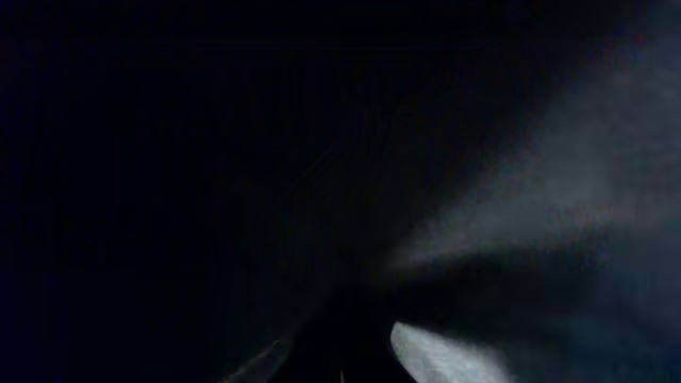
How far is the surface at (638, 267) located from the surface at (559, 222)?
About 32 millimetres apart.
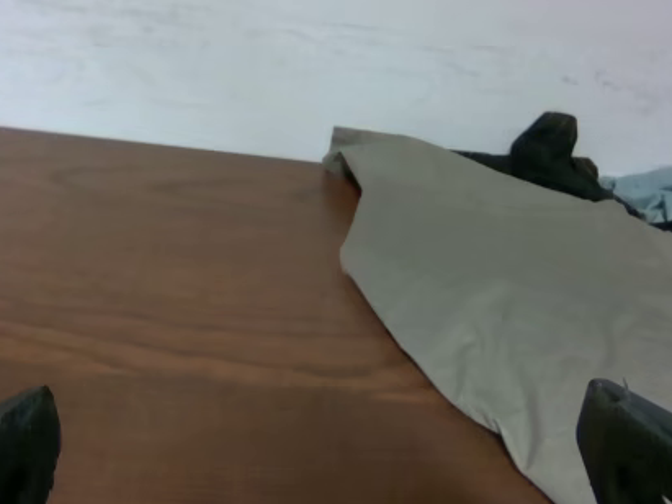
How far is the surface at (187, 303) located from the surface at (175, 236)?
About 90 millimetres apart.
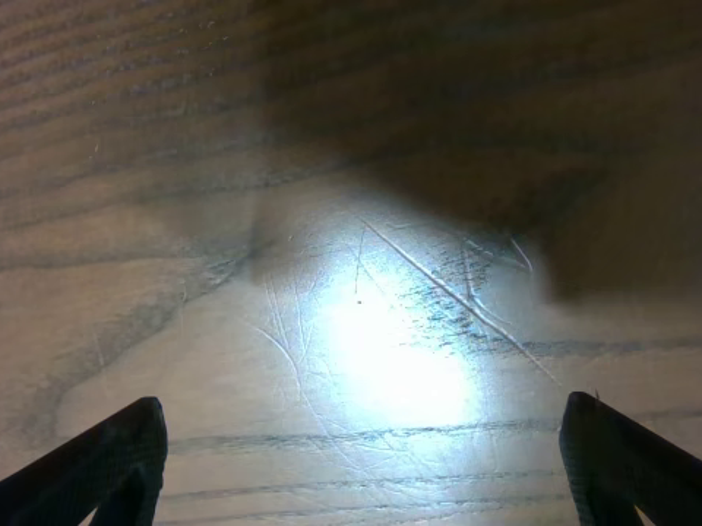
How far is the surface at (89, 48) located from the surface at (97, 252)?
About 51 millimetres apart.
